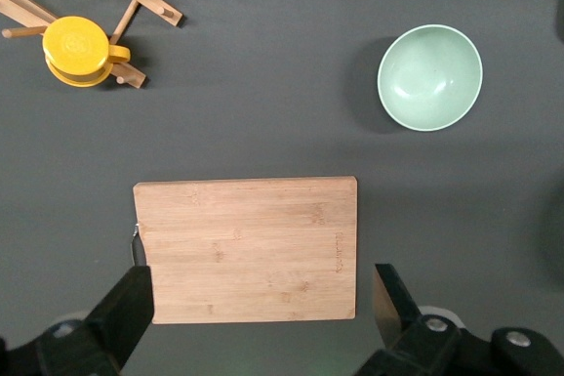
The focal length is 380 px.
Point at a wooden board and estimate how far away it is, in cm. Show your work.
Location: (251, 249)
Endpoints: (145, 253), (355, 247)
Span in the image = √((355 − 145)² + (253 − 247)²) = 210 px
Real span ≈ 32.4 cm
Depth = focal length × real span ÷ span in the image = 380 × 32.4 ÷ 210 = 58.6 cm
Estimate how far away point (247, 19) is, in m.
0.516
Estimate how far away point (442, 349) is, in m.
0.095
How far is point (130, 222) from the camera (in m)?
0.585
